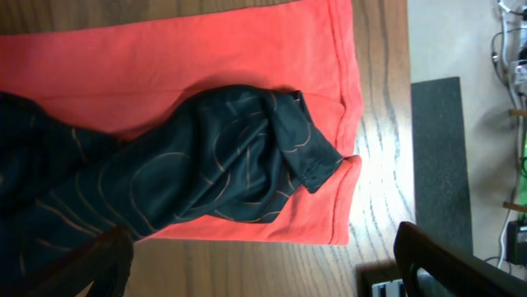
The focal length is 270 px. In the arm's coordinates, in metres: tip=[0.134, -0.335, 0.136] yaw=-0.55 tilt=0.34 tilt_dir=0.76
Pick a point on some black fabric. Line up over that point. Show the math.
Black fabric: pixel (220, 164)
Where the gripper would land: (247, 174)
Offset right in the picture ≈ -0.022 m
Offset up in the picture ≈ 0.009 m
Picture right, in the arm's axes = (cos(yaw), sin(yaw)) = (cos(-0.55), sin(-0.55)) = (0.853, -0.523)
Picture up, in the arm's axes = (-sin(yaw), cos(yaw)) = (0.523, 0.853)
Move = offset right * picture right + offset up * picture up = -0.022 * (0.853, -0.523) + 0.009 * (0.523, 0.853) = (-0.014, 0.019) m
Target = tip + move = (0.134, -0.335) + (-0.014, 0.019) = (0.120, -0.316) m
Length of the move = sqrt((-0.014)^2 + 0.019^2) = 0.024 m
Lined up to begin with (within 0.02 m)? 0.024 >= 0.02, so no
